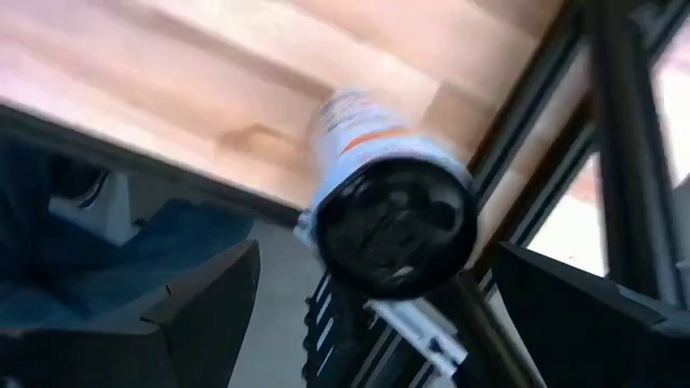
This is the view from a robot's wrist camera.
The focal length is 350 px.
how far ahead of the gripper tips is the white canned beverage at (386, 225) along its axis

Approximately 0.5 in

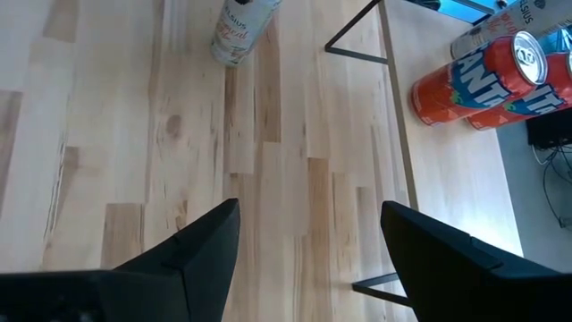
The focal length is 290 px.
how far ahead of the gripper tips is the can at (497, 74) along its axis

Approximately 7.3 in

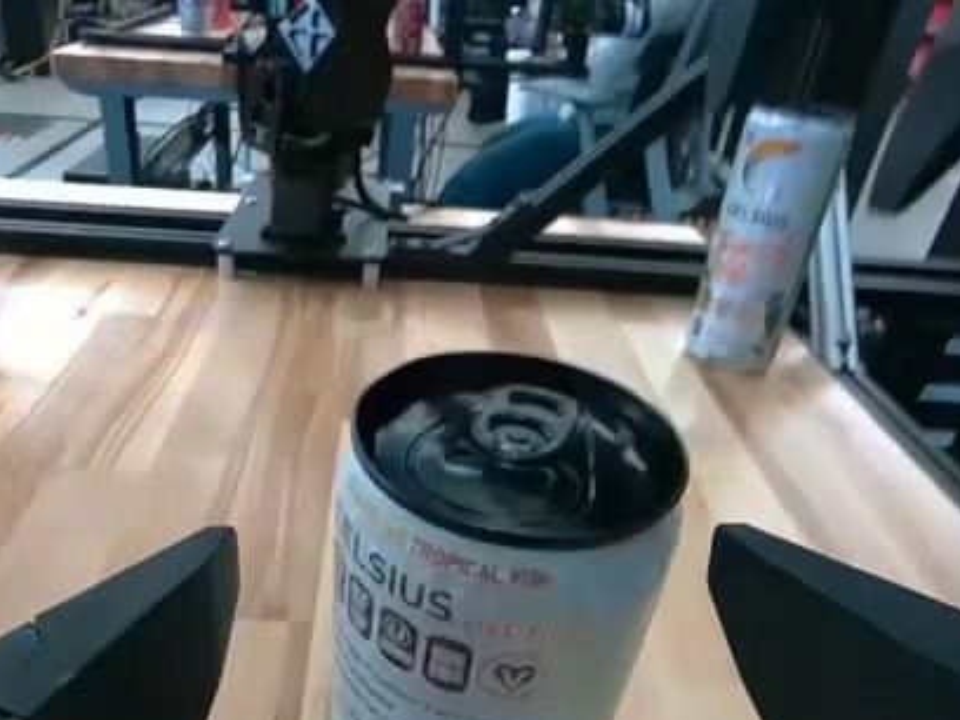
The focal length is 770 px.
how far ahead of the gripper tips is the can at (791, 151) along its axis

Approximately 13.9 in

